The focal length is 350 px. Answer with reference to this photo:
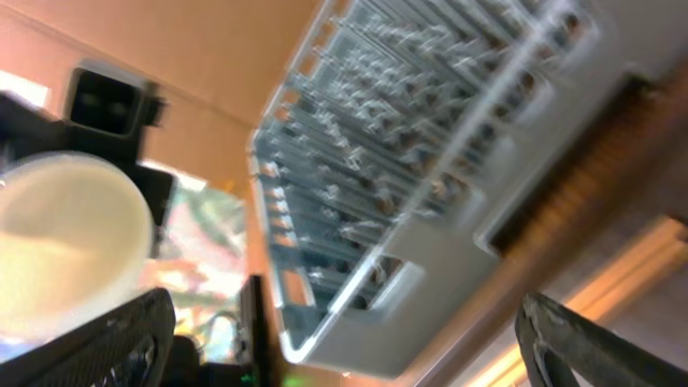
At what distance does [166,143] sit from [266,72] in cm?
29.4

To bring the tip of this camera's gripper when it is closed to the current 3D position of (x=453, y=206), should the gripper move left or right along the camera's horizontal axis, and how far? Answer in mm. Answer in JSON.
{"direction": "right", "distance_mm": 78}

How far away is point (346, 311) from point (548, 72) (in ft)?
0.69

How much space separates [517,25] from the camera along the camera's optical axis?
0.33 metres

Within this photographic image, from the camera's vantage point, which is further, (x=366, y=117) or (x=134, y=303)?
(x=366, y=117)

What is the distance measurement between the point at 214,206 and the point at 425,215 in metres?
0.84

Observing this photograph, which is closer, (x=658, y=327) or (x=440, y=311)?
(x=658, y=327)

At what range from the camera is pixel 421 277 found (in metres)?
0.26

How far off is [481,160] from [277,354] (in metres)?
0.41

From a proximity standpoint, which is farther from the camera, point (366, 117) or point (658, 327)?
point (366, 117)

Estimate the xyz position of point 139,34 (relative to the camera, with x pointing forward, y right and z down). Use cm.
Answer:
(69.2, -40.4, -31.5)

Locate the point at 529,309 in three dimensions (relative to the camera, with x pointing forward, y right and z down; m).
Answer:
(0.089, 0.049, 0.030)

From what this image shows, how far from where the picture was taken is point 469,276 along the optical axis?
0.27 metres

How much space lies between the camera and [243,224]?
3.314ft

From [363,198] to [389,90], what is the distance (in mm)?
158

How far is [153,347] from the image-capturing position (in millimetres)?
87

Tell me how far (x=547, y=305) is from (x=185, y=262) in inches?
43.38

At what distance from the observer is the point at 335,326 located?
10.36 inches

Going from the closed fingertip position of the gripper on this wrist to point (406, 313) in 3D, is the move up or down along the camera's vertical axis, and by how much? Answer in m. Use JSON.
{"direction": "down", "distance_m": 0.062}

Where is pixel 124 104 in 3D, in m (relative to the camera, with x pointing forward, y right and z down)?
(0.245, -0.153, -0.062)

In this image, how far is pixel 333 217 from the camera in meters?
0.49

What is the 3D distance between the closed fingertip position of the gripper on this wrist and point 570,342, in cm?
5.3

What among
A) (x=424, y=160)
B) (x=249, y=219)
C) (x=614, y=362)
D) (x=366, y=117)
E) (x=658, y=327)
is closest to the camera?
(x=614, y=362)

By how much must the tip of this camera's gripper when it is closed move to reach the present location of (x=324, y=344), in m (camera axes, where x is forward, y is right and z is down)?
(0.175, -0.013, 0.083)

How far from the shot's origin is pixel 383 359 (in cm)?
29.8

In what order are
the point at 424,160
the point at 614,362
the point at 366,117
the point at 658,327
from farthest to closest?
the point at 366,117 → the point at 424,160 → the point at 658,327 → the point at 614,362

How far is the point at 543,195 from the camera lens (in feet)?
0.85
